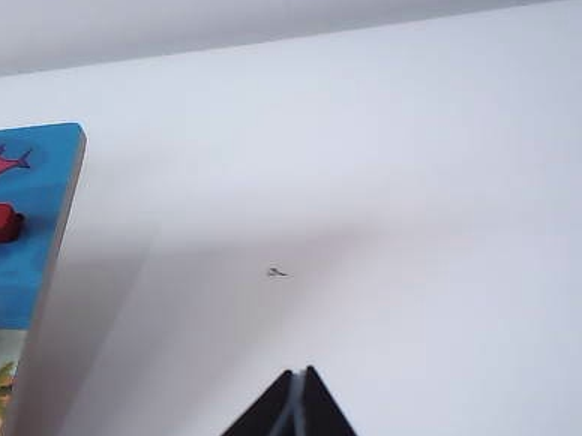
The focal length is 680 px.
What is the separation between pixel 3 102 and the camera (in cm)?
50.9

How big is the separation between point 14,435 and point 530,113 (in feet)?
0.947

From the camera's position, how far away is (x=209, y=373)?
24.3 centimetres

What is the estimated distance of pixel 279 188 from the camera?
0.343 meters

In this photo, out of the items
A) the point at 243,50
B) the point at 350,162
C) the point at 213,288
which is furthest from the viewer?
the point at 243,50

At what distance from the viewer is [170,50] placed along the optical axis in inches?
21.93

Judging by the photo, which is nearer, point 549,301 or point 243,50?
point 549,301

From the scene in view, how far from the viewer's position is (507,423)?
7.94 inches

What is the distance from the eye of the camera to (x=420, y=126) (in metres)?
0.374

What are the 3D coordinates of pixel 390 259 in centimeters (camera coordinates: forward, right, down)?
(28.0, 4.1, 1.7)

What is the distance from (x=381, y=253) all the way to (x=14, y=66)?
1.364 feet

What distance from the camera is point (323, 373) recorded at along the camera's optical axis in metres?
0.232

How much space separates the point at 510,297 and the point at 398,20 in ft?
1.087

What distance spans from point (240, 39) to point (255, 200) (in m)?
0.247

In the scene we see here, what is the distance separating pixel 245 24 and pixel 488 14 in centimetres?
18.2

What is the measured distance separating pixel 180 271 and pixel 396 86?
0.647 feet

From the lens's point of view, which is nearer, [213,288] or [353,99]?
[213,288]

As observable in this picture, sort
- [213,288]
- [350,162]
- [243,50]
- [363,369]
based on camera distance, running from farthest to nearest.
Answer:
[243,50] > [350,162] > [213,288] > [363,369]

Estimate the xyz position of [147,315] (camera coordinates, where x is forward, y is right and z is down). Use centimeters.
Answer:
(27.7, -5.8, 3.9)

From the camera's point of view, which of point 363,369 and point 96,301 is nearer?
point 363,369

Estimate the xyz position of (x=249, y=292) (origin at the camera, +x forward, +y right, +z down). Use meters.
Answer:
(0.278, -0.017, 0.031)

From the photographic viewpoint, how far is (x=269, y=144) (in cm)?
38.5

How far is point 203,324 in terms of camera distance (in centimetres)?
26.6
